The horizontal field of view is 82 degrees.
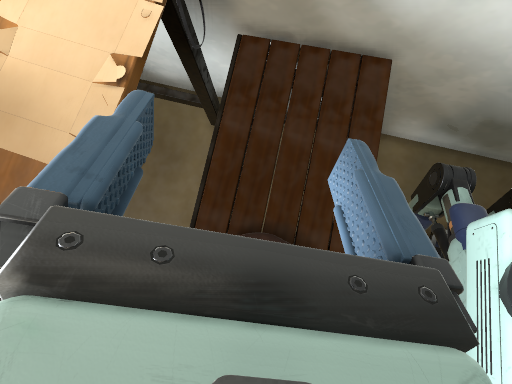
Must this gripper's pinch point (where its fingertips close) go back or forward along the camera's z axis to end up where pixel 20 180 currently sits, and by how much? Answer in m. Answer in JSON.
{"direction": "forward", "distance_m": 0.245}

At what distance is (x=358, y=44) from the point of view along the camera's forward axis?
2.398 ft

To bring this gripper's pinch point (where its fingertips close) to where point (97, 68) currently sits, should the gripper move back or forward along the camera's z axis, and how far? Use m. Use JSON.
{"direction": "forward", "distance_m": 0.268}

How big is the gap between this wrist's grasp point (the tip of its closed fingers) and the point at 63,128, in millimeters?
368

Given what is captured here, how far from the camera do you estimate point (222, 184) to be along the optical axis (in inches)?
27.26

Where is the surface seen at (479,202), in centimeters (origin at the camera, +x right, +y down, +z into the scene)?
(83.2, 3.9, 110.6)

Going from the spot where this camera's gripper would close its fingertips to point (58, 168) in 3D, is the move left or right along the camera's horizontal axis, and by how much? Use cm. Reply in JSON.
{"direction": "left", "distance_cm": 5.3}

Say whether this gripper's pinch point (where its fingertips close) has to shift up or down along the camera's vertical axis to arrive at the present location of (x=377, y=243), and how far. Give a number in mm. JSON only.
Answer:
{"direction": "down", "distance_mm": 44}

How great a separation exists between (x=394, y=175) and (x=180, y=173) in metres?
0.826

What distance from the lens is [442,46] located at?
2.201 ft

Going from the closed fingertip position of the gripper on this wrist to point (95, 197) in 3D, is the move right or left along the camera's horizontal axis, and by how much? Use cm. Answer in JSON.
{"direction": "left", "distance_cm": 4.2}

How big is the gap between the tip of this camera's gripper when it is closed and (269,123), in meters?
0.580

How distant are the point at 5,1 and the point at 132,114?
52.6 centimetres

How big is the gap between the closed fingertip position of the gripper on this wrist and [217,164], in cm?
55.8

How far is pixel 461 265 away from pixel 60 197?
0.685m

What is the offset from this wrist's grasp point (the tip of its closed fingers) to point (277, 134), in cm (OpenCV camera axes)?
(5.4, -11.1, 55.7)

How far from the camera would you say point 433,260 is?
0.300ft

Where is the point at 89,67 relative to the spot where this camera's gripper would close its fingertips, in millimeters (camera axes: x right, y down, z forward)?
(-232, -150, 268)

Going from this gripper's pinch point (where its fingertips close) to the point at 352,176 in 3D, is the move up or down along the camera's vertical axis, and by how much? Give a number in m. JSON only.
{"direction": "down", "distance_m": 0.019}

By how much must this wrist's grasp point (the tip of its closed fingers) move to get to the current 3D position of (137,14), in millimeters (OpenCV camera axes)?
(-169, -232, 280)
